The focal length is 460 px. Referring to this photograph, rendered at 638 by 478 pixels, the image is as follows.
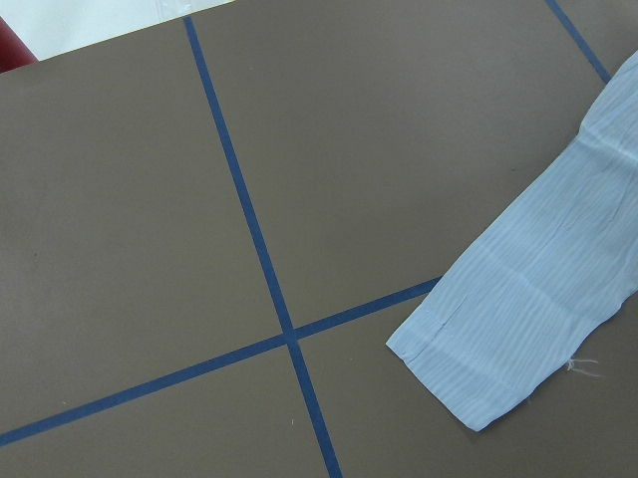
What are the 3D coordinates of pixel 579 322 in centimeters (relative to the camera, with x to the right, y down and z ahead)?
(22.6, 7.0, 40.3)

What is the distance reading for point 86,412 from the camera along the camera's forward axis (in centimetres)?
39.7

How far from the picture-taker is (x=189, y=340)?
16.36 inches

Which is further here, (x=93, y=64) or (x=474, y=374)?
(x=93, y=64)

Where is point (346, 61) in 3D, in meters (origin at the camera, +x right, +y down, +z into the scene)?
(0.030, -0.200, 0.514)

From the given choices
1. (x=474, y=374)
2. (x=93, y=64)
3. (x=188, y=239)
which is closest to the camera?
(x=474, y=374)

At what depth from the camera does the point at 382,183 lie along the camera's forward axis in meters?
0.460

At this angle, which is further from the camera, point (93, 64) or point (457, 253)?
point (93, 64)

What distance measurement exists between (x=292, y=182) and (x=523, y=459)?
316 millimetres

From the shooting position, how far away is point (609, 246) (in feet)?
1.393

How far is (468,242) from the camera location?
1.426 ft

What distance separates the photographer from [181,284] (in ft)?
1.423

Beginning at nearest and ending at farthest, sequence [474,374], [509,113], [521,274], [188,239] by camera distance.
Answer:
[474,374] < [521,274] < [188,239] < [509,113]

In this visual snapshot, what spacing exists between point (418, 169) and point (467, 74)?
0.130 meters

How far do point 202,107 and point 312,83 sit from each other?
122 millimetres

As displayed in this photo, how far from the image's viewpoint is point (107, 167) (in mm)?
481

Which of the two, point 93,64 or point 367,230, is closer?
point 367,230

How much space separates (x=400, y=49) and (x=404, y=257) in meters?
0.244

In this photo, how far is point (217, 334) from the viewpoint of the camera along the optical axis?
416 millimetres

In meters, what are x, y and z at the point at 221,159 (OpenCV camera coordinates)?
(-0.101, -0.085, 0.478)

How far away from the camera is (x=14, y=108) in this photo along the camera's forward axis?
0.513 m

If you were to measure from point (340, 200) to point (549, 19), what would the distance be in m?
0.325

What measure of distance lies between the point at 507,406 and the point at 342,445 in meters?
0.140
